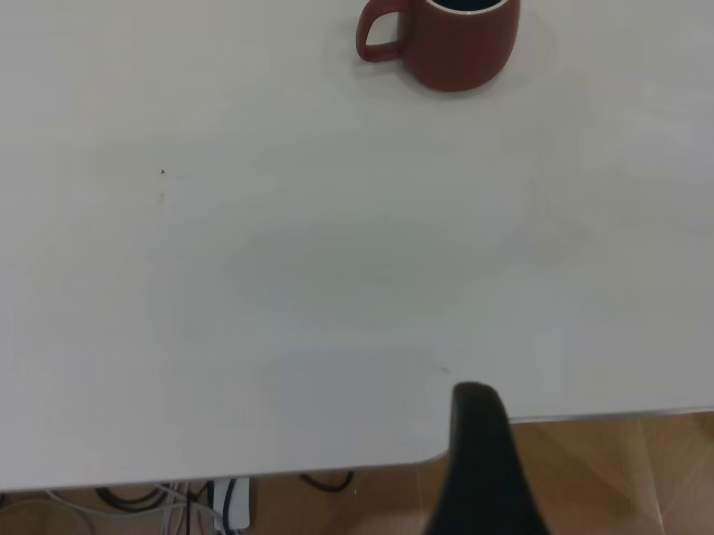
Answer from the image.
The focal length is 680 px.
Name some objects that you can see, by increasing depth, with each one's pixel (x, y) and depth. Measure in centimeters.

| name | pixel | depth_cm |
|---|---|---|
| dark red mug | [446, 45] | 50.4 |
| white power strip | [238, 517] | 125.3 |
| black cable | [155, 497] | 129.7 |

